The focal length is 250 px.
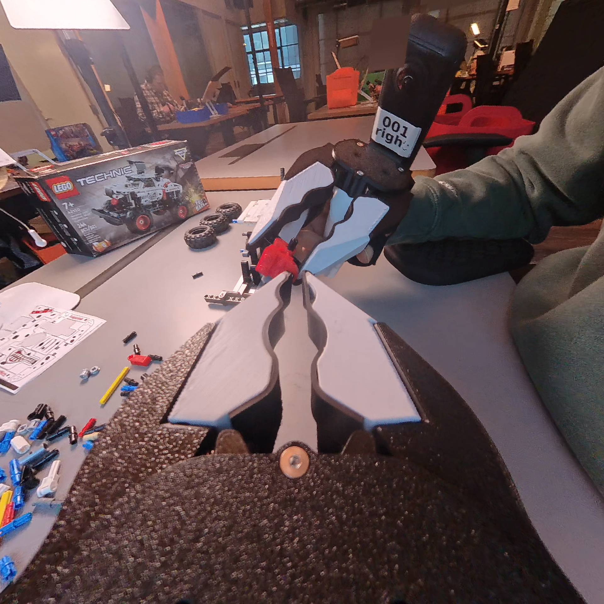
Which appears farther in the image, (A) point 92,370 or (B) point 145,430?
(A) point 92,370

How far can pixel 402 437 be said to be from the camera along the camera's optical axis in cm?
6.1

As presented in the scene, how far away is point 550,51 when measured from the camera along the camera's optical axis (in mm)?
848

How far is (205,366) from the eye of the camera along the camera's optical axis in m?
0.079

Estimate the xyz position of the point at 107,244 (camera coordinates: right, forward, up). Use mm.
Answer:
(-369, 479, 108)

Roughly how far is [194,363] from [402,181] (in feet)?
0.695

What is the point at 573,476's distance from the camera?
162 mm

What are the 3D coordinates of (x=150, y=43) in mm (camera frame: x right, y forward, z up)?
(-1761, 2940, 2999)

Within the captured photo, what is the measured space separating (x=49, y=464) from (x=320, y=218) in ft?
1.008

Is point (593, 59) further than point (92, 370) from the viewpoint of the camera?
Yes

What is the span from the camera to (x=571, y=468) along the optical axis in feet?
0.544

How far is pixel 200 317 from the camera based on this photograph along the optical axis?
318 millimetres

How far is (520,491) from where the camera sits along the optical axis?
16.0cm

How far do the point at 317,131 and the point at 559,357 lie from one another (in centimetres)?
128.4

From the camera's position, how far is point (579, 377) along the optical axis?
172 millimetres

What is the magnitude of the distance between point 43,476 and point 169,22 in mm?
5349

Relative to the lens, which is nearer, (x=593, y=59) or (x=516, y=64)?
(x=593, y=59)

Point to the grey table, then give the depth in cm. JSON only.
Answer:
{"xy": [425, 327], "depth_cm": 26.9}
